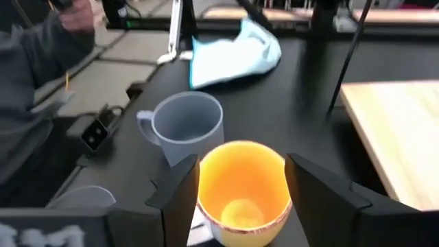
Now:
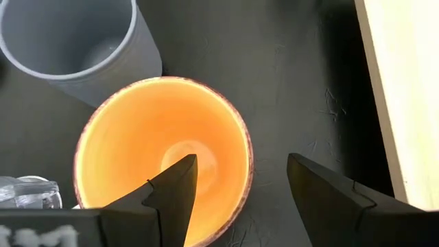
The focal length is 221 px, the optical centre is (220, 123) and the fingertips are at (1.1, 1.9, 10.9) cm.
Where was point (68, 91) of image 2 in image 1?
[166, 154]
